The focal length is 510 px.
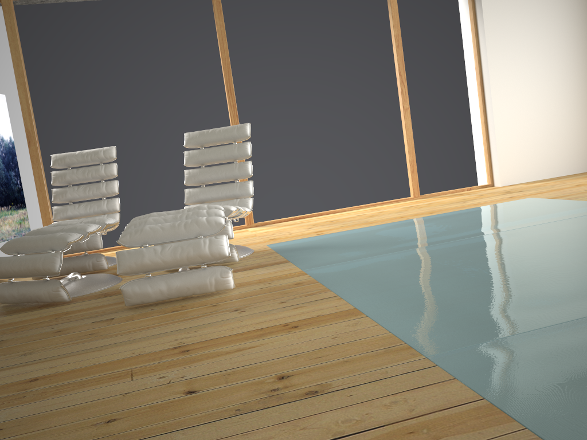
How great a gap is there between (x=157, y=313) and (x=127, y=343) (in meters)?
0.39

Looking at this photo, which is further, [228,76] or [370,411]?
[228,76]

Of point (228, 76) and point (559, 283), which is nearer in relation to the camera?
point (559, 283)

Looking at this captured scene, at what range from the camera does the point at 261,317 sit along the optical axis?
2130mm

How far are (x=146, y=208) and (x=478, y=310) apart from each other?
3.78m

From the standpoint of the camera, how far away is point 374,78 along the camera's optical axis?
5456 mm

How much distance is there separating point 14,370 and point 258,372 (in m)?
1.00

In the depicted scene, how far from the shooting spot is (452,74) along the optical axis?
5671 millimetres

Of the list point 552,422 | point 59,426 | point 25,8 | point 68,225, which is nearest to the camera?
point 552,422

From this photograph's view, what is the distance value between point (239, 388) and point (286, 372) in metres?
0.15

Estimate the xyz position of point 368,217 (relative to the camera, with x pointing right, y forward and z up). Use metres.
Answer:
(0.70, 4.69, -0.12)

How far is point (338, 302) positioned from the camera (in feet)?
7.17

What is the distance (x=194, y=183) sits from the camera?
4.01m

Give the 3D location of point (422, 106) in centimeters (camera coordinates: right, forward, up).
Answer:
(143, 561, 108)

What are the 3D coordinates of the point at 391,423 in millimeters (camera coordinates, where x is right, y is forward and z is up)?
(228, 1180, -509)

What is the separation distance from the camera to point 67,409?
1.50 metres

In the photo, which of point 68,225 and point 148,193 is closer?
point 68,225

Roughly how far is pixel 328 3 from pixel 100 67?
239 centimetres

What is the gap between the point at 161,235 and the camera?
265 cm

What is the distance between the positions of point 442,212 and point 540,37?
283 cm

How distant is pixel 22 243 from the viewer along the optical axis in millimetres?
3066

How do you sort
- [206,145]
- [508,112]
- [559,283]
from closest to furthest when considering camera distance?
1. [559,283]
2. [206,145]
3. [508,112]

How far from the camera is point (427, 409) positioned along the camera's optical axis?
1.22 metres
